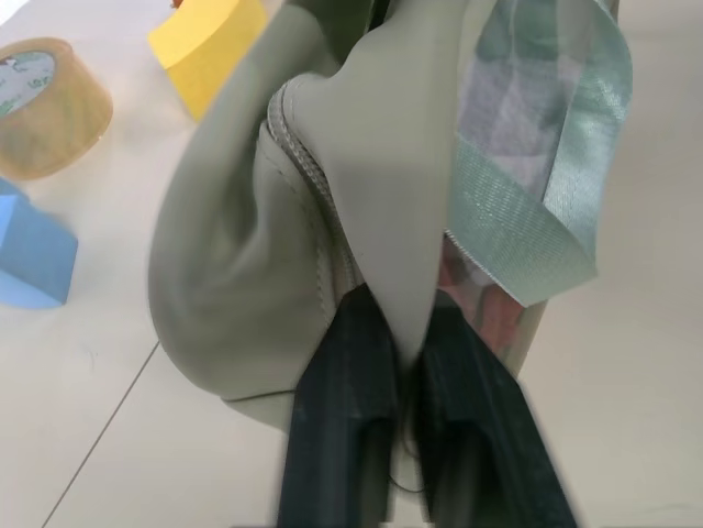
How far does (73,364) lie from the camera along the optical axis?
0.794 ft

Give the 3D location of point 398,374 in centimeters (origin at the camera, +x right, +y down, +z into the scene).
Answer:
(0.7, 1.7, 6.9)

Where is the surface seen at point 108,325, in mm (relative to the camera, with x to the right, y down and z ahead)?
(-141, 33, 250)

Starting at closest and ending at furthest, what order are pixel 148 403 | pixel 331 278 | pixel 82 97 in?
1. pixel 331 278
2. pixel 148 403
3. pixel 82 97

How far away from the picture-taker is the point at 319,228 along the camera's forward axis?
0.089 meters

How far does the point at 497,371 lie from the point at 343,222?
0.035m

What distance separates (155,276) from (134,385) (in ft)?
0.564

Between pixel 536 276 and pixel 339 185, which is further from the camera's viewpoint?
pixel 536 276

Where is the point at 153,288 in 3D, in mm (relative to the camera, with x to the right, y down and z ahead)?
(-40, 4, 88)

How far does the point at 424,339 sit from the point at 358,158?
32mm

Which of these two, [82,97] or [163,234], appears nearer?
[163,234]

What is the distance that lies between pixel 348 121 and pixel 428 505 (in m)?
0.066

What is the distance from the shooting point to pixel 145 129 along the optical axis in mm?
326

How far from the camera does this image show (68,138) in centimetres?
31.6

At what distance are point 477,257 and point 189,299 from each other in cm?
6.7

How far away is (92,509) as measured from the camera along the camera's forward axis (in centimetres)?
20.2

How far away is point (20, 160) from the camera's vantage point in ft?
1.025

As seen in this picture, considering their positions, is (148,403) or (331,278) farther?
(148,403)

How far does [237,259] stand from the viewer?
9.1 centimetres

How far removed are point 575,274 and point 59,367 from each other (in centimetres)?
26.4

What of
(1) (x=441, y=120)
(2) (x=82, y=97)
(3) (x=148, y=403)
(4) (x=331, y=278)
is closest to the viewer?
(1) (x=441, y=120)

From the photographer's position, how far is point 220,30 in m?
0.288

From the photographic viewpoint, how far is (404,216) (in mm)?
71
